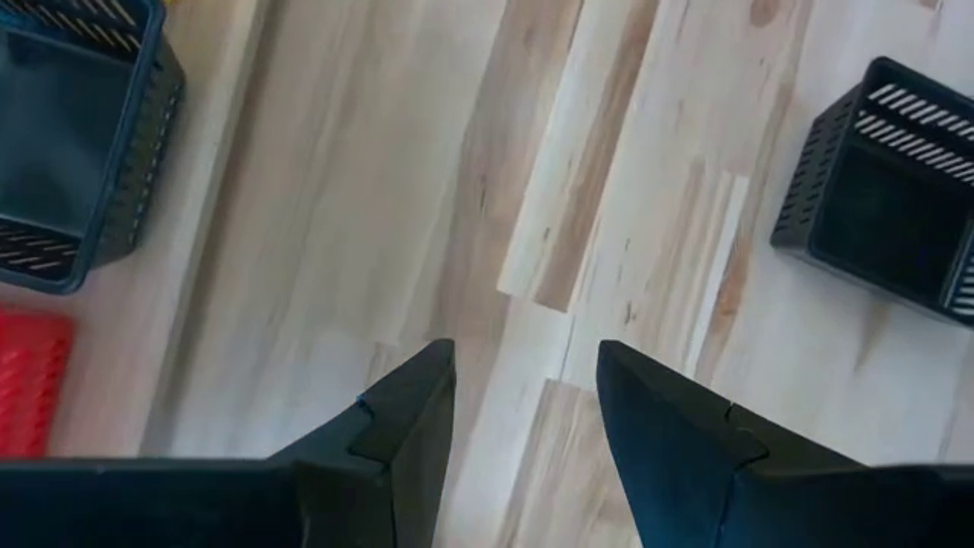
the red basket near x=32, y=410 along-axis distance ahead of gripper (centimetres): 7.7
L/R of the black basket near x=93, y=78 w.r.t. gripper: left
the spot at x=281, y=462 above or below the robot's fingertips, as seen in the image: below
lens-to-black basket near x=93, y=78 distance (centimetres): 23.1
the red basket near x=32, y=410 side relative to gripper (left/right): left
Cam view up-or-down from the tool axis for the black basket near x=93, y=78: up
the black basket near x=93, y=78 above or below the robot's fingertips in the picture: above
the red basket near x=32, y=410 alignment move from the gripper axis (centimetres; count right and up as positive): (-20.3, -6.7)
